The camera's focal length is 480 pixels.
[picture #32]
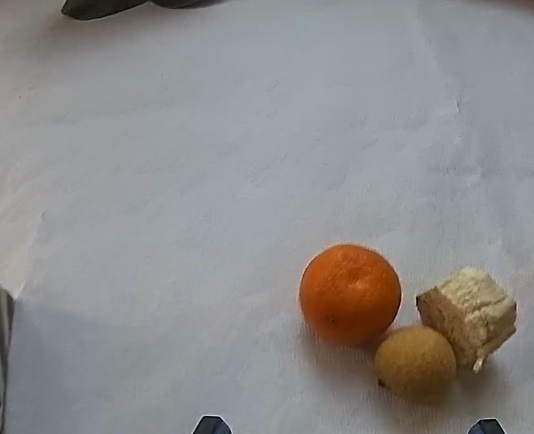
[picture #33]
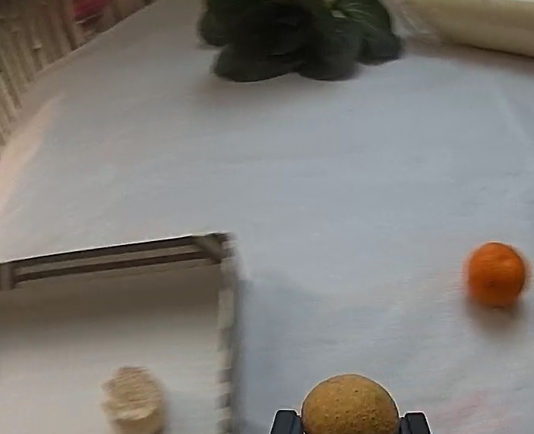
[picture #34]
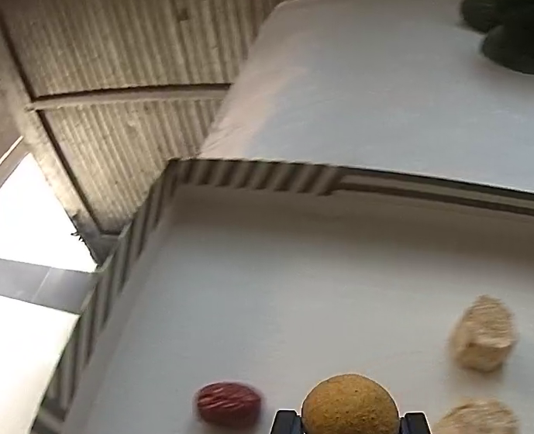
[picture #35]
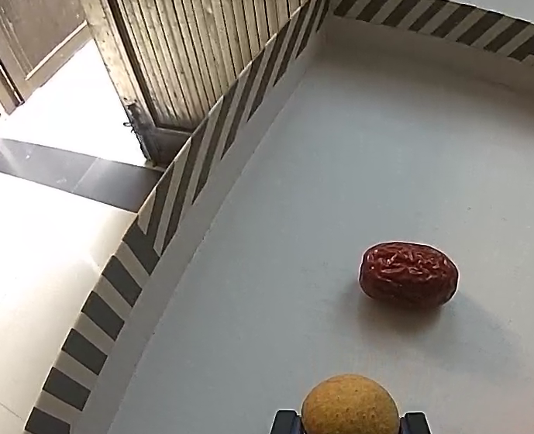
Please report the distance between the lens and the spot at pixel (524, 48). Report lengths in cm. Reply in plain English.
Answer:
18 cm, roughly.
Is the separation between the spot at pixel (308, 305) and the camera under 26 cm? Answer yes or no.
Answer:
yes
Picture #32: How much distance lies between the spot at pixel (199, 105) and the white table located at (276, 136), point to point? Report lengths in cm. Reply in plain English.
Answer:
Estimated: 4 cm.
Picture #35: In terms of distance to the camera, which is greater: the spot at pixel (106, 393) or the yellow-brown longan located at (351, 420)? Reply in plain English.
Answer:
The spot at pixel (106, 393), I'd say.
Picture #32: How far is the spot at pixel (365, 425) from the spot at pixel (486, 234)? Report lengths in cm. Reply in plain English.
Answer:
I get 9 cm.
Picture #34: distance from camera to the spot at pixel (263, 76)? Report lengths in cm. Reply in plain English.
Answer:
I'd estimate 41 cm.
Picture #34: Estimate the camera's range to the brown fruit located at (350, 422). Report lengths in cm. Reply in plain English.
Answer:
Somewhere near 10 cm.
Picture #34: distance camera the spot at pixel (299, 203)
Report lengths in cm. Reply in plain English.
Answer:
It's 26 cm away.
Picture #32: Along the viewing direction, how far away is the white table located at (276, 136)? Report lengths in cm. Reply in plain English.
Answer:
Roughly 21 cm from the viewpoint.
